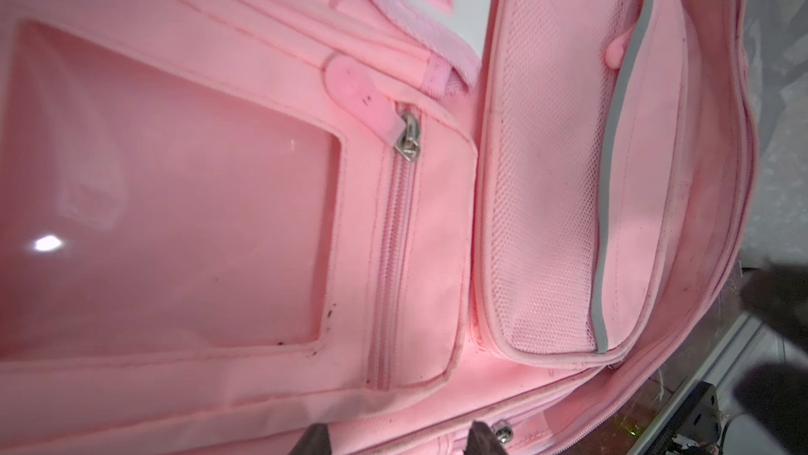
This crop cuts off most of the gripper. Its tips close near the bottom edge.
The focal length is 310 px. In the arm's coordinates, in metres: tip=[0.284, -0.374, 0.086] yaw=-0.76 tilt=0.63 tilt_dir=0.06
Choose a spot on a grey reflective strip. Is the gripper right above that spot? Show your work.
Grey reflective strip: pixel (604, 203)
Where the gripper would land: (375, 411)
Offset right in the picture ≈ 0.136 m
Offset up in the picture ≈ 0.080 m
Picture right, in the arm's axes = (cos(yaw), sin(yaw)) = (cos(-0.76), sin(-0.76)) = (0.725, -0.689)
Picture up, in the arm's axes = (-sin(yaw), cos(yaw)) = (0.689, 0.725)
Move = offset right × picture right + offset up × picture up = 0.136 × (0.725, -0.689) + 0.080 × (0.689, 0.725) = (0.154, -0.036) m
Goal = tip + move = (0.284, -0.374) + (0.154, -0.036) = (0.438, -0.410) m
Distance to move = √(0.154² + (-0.036)²) = 0.158 m
Lined up (within 0.02 m)? 0.158 ≥ 0.02, so no
